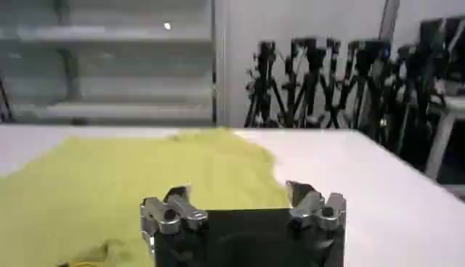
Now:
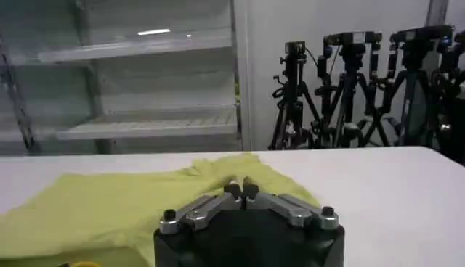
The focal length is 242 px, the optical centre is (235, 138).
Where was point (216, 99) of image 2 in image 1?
[194, 88]
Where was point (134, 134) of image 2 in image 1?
[114, 115]
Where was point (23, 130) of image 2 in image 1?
[1, 105]
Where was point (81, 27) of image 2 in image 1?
[61, 8]
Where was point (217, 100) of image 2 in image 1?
[194, 90]
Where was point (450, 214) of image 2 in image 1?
[356, 168]
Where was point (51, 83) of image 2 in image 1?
[29, 61]
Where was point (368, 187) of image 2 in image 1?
[308, 153]
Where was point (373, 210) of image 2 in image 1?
[308, 165]
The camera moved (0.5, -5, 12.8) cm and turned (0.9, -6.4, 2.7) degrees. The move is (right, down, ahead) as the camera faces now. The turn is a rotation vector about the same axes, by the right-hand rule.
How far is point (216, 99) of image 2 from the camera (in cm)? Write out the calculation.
In image 1: (194, 88)
Lens distortion: small
With the camera's turn undone = (194, 88) rotated by (-0.9, 6.4, -2.7) degrees = (219, 94)
Disparity in y = 94 - 99 = -5 px, too small to triangulate
Depth by eye ≈ 140.4 cm
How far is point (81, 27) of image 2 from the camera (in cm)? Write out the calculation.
In image 1: (61, 8)
Lens distortion: small
With the camera's turn undone = (61, 8) rotated by (-0.9, 6.4, -2.7) degrees = (95, 29)
Disparity in x = 95 - 81 = 14 px
Pixels from centre = 95 - 235 = -140 px
Depth = (focal length * move right - pixels from centre * move ahead) / disparity = (242 * 0.5 - (-140) * 12.8) / 14 = (121 - (-1792)) / 14 = 1913 / 14 = 136.6 cm
